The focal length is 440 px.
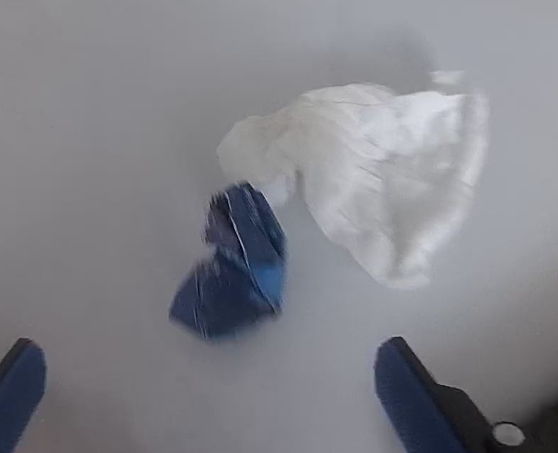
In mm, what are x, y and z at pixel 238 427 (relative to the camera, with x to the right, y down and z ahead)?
(-14, 78, 158)

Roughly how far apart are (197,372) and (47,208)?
115mm

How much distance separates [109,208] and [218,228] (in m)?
0.074

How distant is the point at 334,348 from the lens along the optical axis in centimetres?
16.7

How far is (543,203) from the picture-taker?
0.593ft

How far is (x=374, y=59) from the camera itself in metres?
0.217

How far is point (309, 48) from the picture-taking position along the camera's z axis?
0.223m

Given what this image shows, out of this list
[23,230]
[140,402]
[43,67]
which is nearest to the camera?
[140,402]

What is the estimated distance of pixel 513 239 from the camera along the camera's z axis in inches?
6.94

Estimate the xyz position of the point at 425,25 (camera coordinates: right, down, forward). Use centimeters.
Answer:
(8.8, -11.3, 22.5)

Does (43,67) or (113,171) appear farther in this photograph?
(43,67)

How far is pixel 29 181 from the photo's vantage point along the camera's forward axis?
209 millimetres

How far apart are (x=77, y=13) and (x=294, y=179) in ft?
0.698

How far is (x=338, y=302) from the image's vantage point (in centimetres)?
17.4

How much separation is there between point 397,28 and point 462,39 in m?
0.039

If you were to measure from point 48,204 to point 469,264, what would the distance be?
0.203 metres

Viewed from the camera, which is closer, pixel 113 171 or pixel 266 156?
pixel 266 156

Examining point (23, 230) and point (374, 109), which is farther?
point (23, 230)

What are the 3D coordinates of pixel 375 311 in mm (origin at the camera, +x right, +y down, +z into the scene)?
(39, 33, 171)

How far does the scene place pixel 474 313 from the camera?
16.7cm

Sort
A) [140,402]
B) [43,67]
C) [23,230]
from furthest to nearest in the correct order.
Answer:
[43,67], [23,230], [140,402]

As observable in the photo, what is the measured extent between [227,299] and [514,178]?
5.64 inches

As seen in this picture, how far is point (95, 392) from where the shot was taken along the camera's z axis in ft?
0.546
